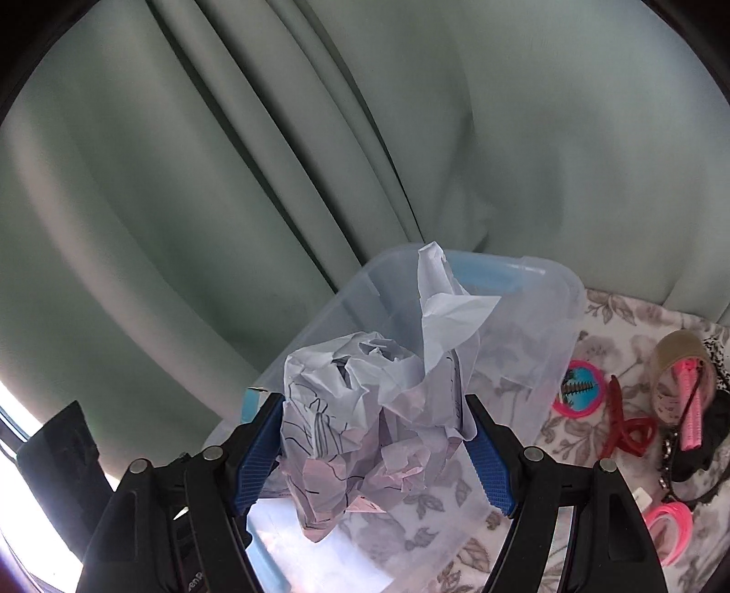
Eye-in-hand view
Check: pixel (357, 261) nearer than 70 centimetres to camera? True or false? true
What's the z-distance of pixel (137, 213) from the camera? roughly 19.1 centimetres
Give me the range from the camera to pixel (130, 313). roughly 16.9 centimetres
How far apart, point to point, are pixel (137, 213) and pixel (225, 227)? roughly 9.9 centimetres
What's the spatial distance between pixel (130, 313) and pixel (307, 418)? roughly 19.0 centimetres
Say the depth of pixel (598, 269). roughly 26.9 centimetres
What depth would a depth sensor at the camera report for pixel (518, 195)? roughly 28.2 centimetres
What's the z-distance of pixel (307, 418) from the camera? roughly 9.7 centimetres
